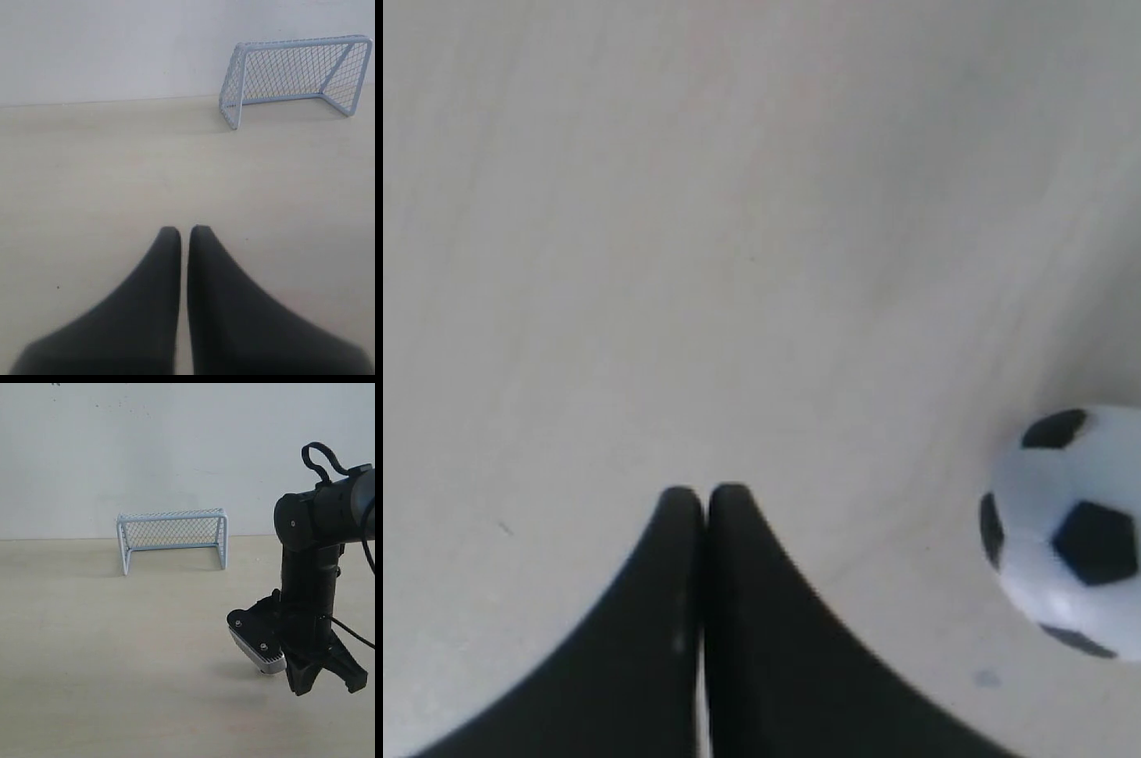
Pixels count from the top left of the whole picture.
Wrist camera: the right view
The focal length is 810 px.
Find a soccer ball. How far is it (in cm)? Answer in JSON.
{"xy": [1116, 534], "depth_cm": 10.3}
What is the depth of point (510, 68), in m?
0.128
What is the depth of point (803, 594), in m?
0.086
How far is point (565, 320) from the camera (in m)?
0.140
